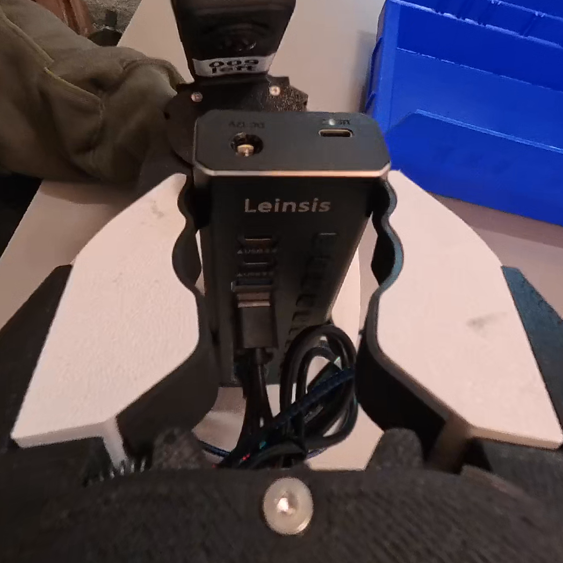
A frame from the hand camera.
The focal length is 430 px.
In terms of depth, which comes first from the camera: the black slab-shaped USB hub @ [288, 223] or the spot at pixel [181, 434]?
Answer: The spot at pixel [181, 434].
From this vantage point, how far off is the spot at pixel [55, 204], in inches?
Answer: About 13.0 inches.
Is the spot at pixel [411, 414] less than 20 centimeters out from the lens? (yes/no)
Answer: Yes.
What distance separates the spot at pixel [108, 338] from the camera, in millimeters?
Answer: About 78 millimeters.
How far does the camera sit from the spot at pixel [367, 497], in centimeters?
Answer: About 5.6 centimeters.
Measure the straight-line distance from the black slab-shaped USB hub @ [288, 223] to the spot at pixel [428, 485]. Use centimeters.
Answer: About 7.7 centimeters.
